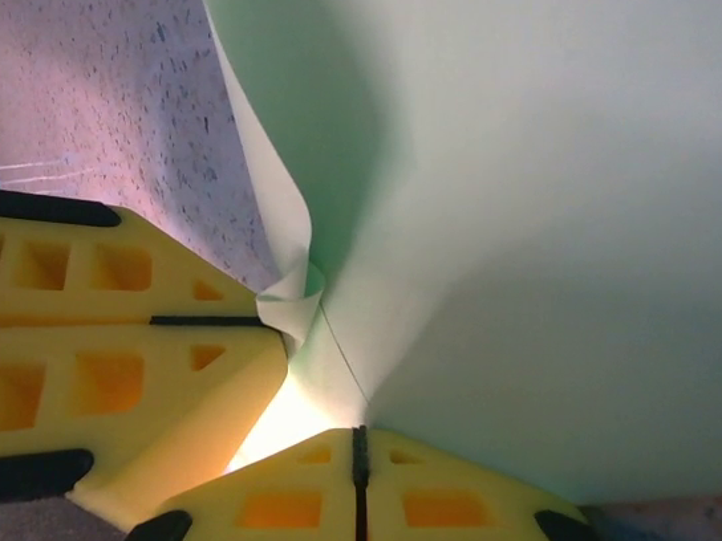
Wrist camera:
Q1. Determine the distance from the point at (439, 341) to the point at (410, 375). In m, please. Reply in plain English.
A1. The Euclidean distance from the point at (439, 341) to the point at (410, 375) measures 0.010 m.

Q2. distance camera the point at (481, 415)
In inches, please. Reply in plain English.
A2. The camera is separated from the point at (481, 415) by 2.9 in.

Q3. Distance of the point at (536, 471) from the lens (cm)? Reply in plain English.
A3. The camera is separated from the point at (536, 471) by 6.9 cm.

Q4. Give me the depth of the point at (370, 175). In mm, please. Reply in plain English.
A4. The point at (370, 175) sits 78 mm from the camera.

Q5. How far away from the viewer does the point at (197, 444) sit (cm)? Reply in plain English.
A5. Seen from the camera, the point at (197, 444) lies at a depth of 8.0 cm.

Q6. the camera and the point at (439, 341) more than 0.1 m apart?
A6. no

